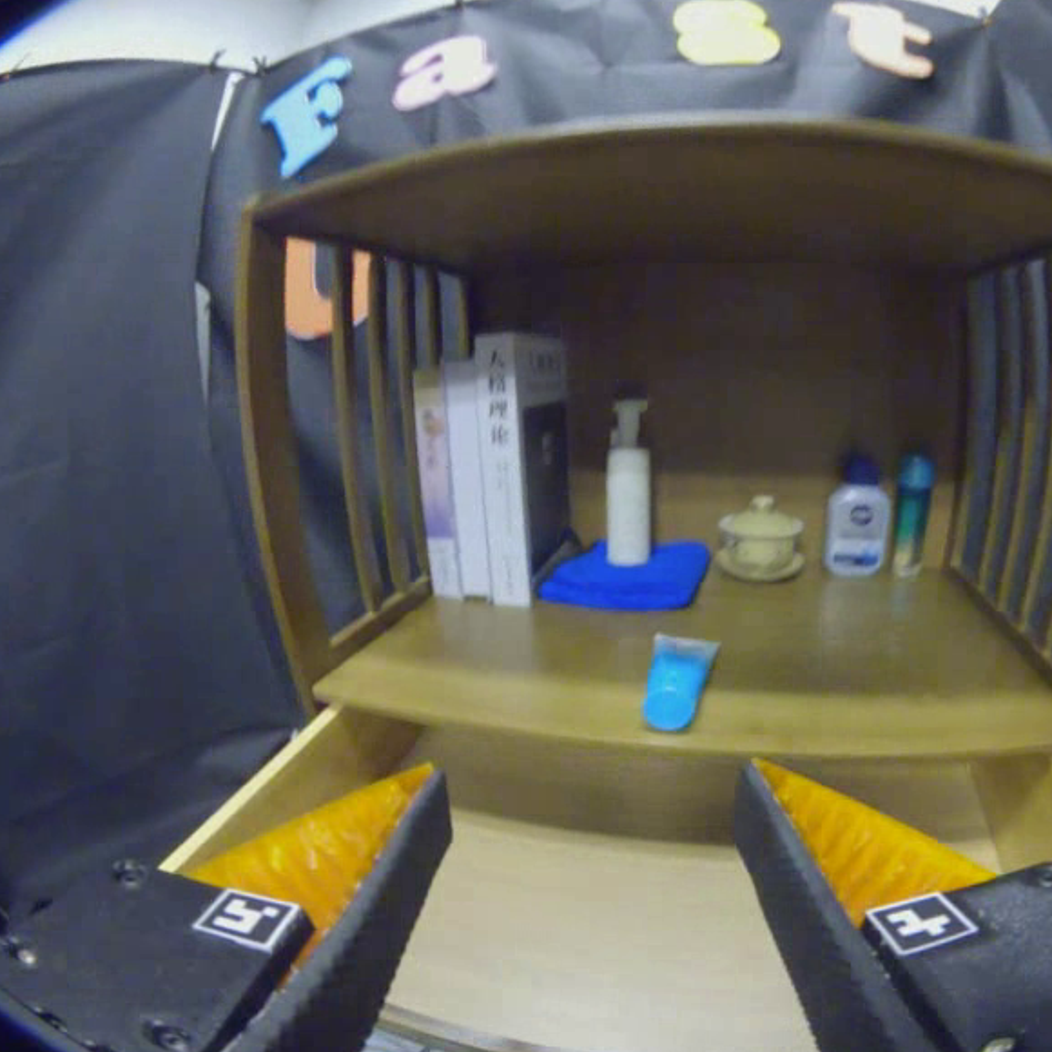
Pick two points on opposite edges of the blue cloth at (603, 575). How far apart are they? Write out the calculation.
Actual size ≈ 14.5 cm
Opposite edges: (548, 575), (702, 575)
Size in pixels = 702 − 548 = 154 px
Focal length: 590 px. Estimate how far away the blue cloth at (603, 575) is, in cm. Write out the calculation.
Depth = focal length × actual size ÷ size in pixels = 590 × 14.5 ÷ 154 = 55.6 cm
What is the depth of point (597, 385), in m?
0.614
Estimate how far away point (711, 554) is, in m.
0.642
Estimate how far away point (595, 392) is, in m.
0.616
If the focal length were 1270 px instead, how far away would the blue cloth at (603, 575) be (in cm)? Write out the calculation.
Depth = focal length × actual size ÷ size in pixels = 1270 × 14.5 ÷ 154 = 119.6 cm
